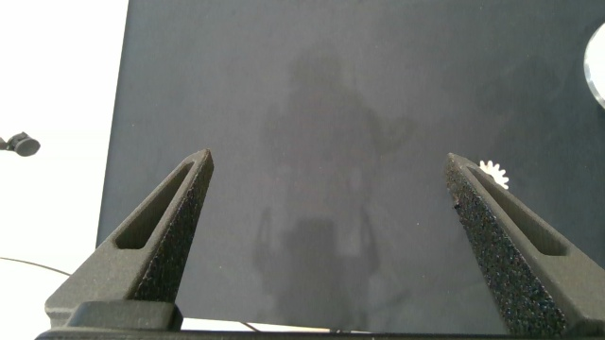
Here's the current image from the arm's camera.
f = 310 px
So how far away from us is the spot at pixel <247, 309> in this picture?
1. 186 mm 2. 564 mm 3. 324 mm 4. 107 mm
3
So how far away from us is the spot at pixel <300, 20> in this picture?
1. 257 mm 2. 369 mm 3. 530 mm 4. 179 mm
2
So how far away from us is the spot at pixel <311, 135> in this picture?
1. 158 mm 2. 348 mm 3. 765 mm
2
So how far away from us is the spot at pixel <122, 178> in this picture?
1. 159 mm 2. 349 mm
2
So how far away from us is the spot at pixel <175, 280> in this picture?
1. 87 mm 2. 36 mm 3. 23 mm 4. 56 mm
1
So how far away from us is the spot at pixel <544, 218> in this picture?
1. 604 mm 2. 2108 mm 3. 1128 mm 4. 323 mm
4
